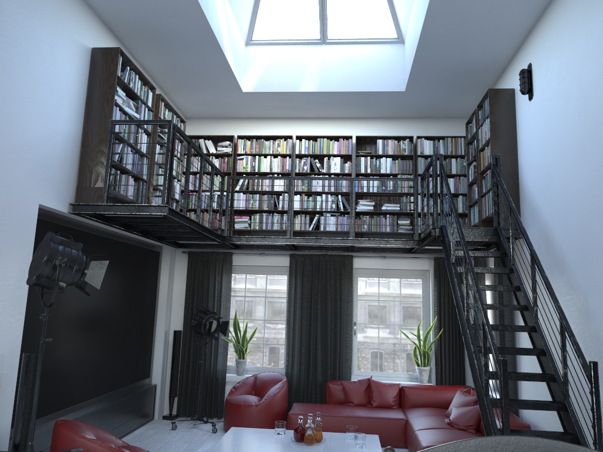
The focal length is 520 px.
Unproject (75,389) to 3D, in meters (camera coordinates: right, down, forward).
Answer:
(-2.30, 1.87, 5.30)

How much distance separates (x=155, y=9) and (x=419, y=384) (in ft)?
19.1

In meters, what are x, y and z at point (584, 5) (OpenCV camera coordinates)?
(2.28, -1.61, 4.20)

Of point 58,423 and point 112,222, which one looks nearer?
point 58,423

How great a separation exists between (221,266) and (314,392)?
2.24 meters

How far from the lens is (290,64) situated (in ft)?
23.9

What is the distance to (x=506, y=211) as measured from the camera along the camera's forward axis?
17.2 feet

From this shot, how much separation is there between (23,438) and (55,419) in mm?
1099

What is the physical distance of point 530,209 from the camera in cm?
536

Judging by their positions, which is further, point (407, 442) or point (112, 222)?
point (407, 442)

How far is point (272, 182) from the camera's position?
7800 millimetres

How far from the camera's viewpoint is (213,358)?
297 inches

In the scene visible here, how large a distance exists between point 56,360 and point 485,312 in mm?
3904

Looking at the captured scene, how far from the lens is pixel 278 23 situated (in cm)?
713

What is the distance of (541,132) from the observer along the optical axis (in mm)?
5101

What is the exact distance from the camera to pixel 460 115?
787 centimetres

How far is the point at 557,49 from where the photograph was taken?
4.74 m

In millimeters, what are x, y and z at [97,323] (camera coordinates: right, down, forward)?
(-2249, 1311, 5750)

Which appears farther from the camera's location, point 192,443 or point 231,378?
point 231,378

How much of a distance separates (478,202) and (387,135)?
214 centimetres

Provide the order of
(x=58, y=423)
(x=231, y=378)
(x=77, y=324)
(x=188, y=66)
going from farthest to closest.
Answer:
(x=231, y=378) → (x=188, y=66) → (x=77, y=324) → (x=58, y=423)

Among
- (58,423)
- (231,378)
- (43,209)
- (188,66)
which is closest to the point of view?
(58,423)

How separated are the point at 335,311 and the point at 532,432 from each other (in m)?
4.03
